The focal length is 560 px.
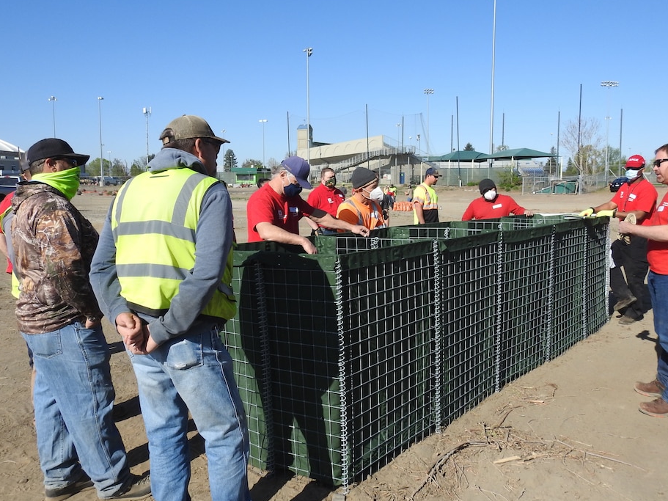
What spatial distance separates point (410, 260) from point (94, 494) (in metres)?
2.30

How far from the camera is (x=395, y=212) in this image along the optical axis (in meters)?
25.9

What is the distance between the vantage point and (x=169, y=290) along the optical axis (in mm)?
2379

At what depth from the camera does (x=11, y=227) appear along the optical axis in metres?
3.12

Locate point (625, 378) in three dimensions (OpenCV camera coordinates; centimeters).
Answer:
(259, 113, 488)

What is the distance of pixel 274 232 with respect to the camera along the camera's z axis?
418cm

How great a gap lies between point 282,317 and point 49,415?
1423 millimetres

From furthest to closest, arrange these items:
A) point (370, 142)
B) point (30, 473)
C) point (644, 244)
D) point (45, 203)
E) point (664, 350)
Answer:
point (370, 142) → point (644, 244) → point (664, 350) → point (30, 473) → point (45, 203)

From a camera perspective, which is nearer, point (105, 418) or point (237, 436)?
point (237, 436)

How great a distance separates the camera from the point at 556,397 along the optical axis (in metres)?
4.48

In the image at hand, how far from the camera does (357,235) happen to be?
530 cm

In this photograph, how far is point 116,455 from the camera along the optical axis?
126 inches

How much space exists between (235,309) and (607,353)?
4504mm

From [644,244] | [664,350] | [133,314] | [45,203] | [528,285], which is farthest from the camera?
[644,244]

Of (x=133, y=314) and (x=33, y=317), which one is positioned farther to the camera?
(x=33, y=317)

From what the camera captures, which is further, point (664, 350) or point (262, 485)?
point (664, 350)

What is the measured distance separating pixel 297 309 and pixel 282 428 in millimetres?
771

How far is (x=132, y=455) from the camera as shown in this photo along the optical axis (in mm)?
3764

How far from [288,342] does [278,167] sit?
2.15m

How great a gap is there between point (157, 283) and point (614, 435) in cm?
327

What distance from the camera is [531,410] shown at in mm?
4237

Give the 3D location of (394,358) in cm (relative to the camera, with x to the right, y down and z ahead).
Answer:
(37, 66, 344)

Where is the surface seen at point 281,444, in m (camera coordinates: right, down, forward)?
(-0.31, 1.17, 3.40)
